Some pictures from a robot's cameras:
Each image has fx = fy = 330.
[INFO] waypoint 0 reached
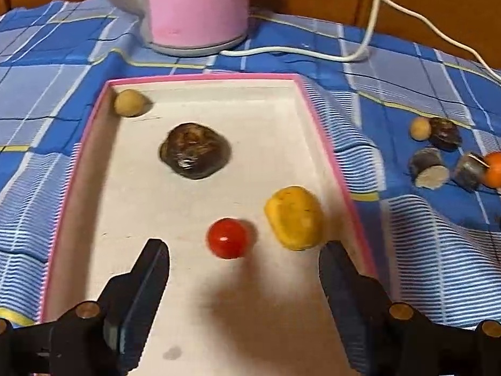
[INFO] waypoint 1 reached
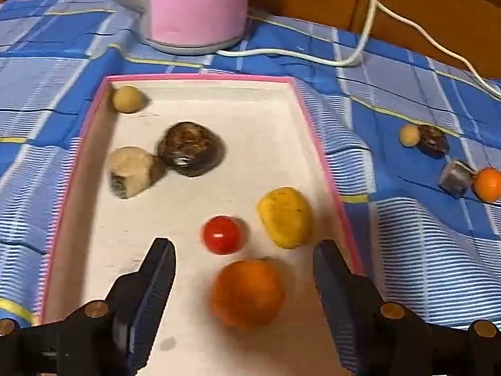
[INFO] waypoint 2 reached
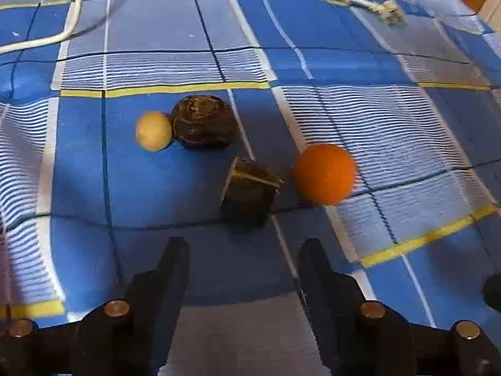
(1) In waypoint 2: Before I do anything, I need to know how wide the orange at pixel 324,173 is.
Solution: Roughly 40 mm.
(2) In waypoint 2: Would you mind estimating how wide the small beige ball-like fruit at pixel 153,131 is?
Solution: Probably around 23 mm.
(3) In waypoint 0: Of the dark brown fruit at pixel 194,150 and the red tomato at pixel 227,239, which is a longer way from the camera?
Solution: The dark brown fruit is deeper.
